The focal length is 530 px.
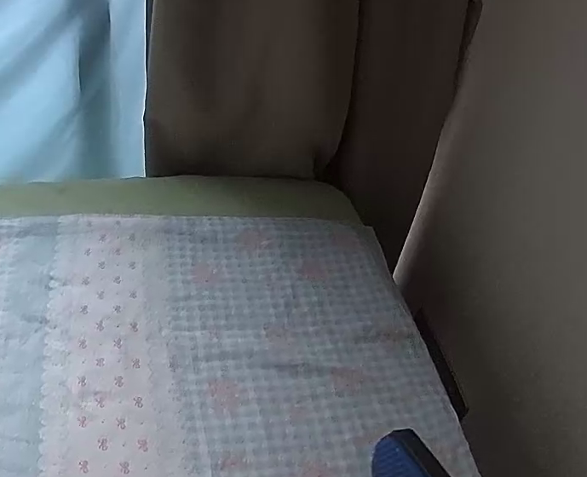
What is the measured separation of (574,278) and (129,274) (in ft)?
2.115

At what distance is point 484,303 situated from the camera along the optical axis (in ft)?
2.811

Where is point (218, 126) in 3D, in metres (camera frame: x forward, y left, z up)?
(0.935, 0.130, 0.204)

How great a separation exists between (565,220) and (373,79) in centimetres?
41.9

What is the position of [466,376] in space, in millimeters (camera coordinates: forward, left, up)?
(889, -321, -235)

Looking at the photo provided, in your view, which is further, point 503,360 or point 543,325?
point 503,360

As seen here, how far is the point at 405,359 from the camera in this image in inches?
28.14

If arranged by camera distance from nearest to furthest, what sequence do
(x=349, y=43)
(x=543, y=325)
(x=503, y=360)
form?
(x=543, y=325) < (x=503, y=360) < (x=349, y=43)

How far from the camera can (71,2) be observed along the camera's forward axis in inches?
35.81

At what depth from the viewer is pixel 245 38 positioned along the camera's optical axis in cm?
84.2

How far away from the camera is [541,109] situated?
709 millimetres

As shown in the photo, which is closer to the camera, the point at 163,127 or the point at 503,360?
the point at 503,360

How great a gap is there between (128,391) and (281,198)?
478 mm

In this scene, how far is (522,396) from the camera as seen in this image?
0.740m

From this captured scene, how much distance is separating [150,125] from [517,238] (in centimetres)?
67.1

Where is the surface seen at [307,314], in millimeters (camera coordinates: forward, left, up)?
(748, -21, -107)

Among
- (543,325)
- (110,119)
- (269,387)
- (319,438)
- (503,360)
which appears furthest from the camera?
(110,119)

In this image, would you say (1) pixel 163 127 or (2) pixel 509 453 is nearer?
(2) pixel 509 453

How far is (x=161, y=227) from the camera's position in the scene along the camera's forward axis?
0.829 meters

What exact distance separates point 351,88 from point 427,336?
48.0cm

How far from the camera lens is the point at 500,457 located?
0.768 m

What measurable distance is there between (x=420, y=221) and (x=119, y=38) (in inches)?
28.14

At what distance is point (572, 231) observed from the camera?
665mm
